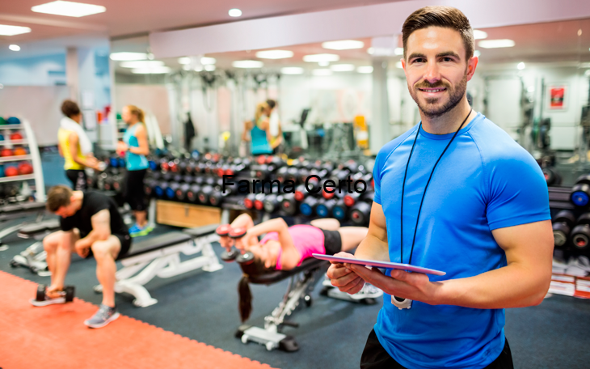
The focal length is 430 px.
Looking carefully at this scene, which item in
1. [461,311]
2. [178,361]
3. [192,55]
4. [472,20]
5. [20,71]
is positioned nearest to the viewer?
[461,311]

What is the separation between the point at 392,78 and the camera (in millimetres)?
5492

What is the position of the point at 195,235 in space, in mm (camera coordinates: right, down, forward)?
(-832, 428, 3621)

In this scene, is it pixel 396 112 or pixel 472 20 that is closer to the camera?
pixel 472 20

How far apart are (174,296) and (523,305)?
2.98 m

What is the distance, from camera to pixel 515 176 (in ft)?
2.59

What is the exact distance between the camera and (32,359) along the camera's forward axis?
93.3 inches

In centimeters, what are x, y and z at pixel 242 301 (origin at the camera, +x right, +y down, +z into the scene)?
(-31, 69, 257)

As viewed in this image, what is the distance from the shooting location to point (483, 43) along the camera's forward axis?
4.56 m

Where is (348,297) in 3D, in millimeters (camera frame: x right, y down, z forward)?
(389, 817, 3146)

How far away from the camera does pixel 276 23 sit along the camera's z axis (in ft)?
15.5

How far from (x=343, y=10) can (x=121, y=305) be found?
10.9 ft

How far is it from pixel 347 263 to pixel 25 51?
7331 mm

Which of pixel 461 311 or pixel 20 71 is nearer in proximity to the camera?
pixel 461 311

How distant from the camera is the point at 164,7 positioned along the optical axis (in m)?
4.36

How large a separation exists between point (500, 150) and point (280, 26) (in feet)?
14.0

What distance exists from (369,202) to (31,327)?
265 centimetres

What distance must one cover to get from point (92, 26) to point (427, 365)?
5733 mm

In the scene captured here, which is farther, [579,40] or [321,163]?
[321,163]

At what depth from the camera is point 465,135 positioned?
2.93 ft

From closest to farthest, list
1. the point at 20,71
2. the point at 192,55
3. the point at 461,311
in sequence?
1. the point at 461,311
2. the point at 192,55
3. the point at 20,71

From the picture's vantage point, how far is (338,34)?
436cm

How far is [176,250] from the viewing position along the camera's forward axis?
354cm
